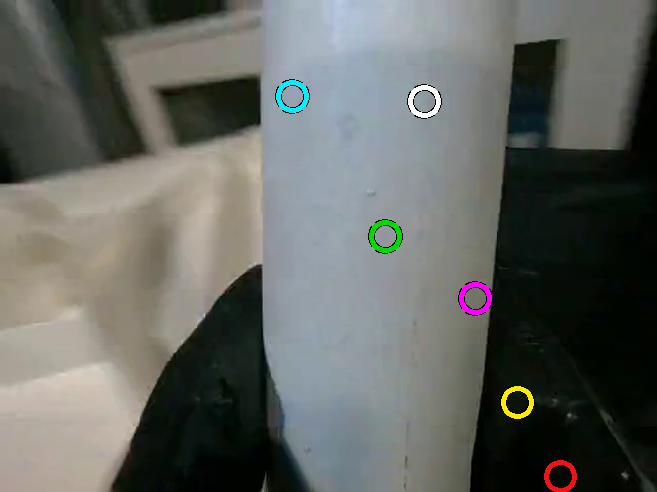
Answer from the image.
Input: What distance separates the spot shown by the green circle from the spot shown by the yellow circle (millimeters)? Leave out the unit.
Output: 36
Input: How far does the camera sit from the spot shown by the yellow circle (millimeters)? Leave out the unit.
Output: 68
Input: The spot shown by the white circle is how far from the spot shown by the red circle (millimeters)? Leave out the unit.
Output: 61
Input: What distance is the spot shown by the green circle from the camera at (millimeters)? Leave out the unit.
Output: 65
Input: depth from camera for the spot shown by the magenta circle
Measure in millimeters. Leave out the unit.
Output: 71
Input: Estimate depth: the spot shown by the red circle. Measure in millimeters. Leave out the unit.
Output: 61
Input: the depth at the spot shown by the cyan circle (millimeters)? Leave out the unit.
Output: 67
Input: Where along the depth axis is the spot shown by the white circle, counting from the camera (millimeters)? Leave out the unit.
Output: 61
